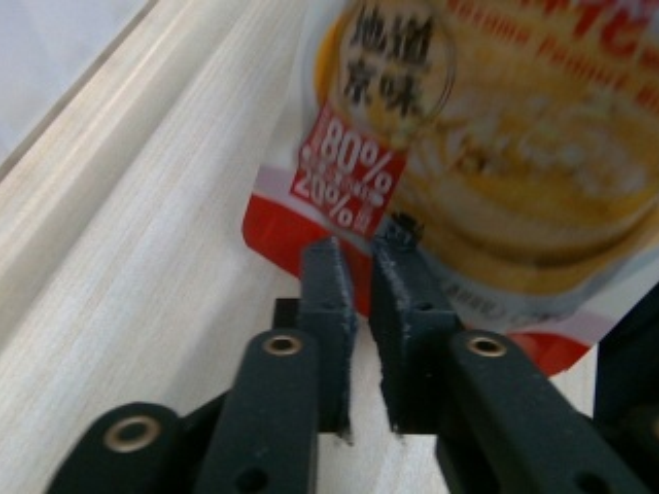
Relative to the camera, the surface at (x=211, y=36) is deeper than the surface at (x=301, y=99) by 3.1 inches.
